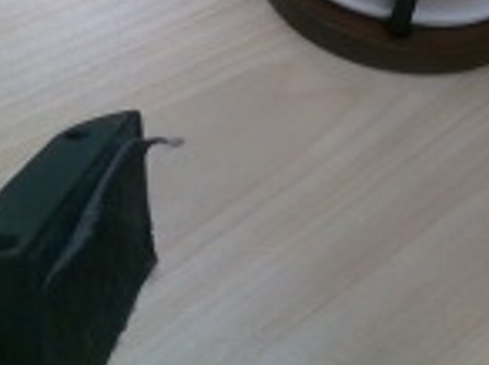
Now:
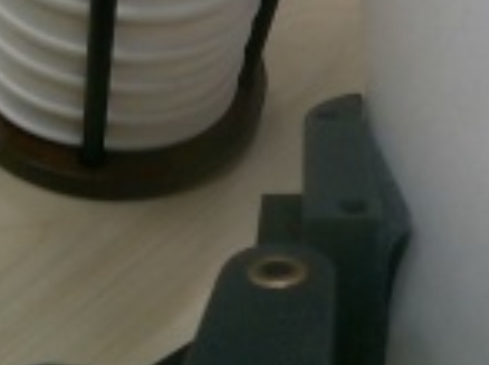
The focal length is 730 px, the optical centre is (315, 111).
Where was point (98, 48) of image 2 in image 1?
out of view
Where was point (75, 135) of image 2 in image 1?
[385, 6]
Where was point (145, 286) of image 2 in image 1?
[455, 154]
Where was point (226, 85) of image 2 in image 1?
out of view
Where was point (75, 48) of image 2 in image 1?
out of view
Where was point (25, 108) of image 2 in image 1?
out of view
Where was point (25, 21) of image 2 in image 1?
out of view
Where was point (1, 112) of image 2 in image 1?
out of view
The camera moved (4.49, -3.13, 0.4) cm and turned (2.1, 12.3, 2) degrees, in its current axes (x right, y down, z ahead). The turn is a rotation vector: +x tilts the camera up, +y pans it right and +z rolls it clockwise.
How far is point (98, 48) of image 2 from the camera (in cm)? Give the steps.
Same point in image 1: out of view, so can't triangulate
Depth ~ 18.7 cm
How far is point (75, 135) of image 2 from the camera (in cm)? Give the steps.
Same point in image 1: (385, 6)
Lens distortion: small
Corrected for the turn = (385, 6) rotated by (-2.1, -12.3, -2) degrees = (224, 33)
Disparity in x = 224 - 75 = 149 px
Pixels from centre = 224 - 315 = -91 px
Depth = (focal length * move right - pixels from centre * move ahead) / disparity = (730 * 4.49 - (-91) * 0.4) / 149 = (3277.7 - (-36.4)) / 149 = 3314.1 / 149 = 22.2 cm
